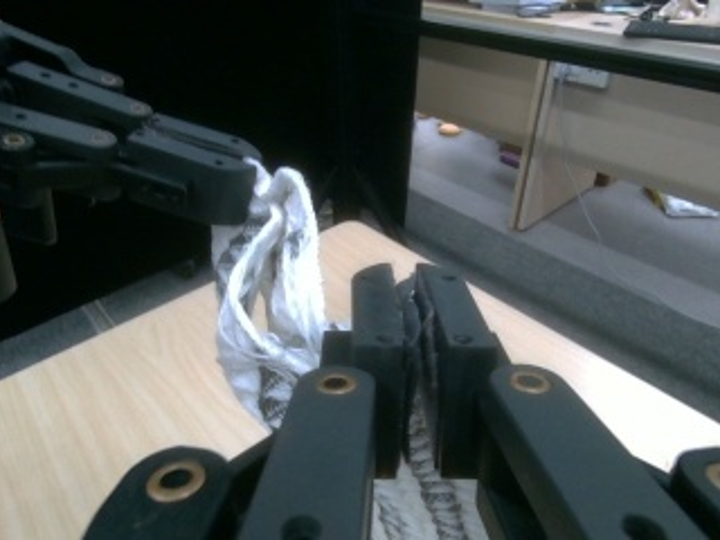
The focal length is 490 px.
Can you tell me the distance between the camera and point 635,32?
116.2cm

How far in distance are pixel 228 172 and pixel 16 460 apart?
446mm

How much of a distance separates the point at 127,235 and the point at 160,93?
0.39m

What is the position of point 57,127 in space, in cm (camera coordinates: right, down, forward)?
(-9.2, -4.4, 14.7)

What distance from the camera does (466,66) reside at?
177.3cm

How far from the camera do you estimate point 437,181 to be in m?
2.19

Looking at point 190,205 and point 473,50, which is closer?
point 190,205

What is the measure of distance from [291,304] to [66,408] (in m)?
0.47

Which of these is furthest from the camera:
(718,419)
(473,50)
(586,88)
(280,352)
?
(473,50)

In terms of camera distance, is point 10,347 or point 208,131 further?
point 10,347

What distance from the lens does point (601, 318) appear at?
58.11 inches

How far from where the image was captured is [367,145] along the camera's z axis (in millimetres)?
1587

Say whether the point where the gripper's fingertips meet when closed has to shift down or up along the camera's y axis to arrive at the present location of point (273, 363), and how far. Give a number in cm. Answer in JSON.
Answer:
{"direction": "down", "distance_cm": 1.8}

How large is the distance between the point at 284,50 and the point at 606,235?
4.324 ft

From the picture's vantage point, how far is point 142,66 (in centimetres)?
113.2

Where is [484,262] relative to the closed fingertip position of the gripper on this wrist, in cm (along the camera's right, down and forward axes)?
(42.8, -3.4, 160.1)

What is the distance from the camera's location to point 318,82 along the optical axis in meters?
1.47

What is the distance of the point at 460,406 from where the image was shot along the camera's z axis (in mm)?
76

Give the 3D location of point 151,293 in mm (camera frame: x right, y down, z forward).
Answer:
(-664, 75, 1554)

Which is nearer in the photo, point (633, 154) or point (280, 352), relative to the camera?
point (280, 352)

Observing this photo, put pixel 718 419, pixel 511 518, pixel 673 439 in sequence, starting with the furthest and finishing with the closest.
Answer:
pixel 718 419, pixel 673 439, pixel 511 518

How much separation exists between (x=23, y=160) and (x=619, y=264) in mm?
1840

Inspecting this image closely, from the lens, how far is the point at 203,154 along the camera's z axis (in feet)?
0.51

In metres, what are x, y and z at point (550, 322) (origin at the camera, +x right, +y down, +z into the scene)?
(0.569, 0.158, 1.466)

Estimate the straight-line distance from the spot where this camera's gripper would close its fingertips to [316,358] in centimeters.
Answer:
2.7

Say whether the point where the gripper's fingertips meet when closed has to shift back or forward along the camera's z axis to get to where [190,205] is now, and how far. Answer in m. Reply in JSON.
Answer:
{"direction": "forward", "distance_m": 0.050}

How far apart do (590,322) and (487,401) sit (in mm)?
1551
